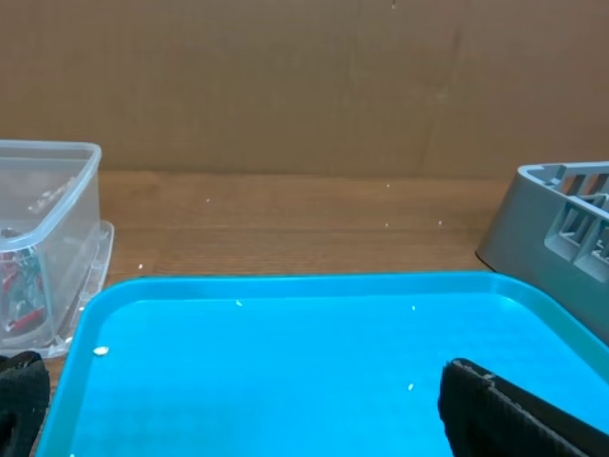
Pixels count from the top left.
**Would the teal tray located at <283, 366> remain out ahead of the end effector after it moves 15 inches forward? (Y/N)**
N.

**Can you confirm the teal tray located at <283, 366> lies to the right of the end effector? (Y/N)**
Y.

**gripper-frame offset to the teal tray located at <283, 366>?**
Right by 1.1 inches, down by 6.0 inches, forward by 6.3 inches.

